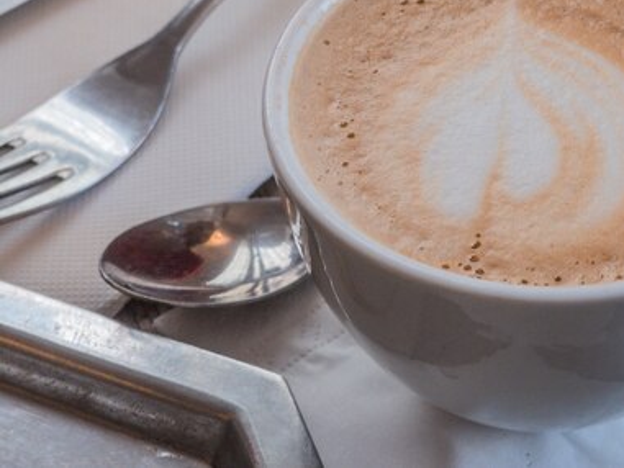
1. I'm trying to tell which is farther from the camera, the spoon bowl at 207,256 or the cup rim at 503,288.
spoon bowl
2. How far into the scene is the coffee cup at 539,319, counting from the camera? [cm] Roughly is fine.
30
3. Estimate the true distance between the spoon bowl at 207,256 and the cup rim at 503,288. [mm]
94
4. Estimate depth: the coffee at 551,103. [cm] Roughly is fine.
34
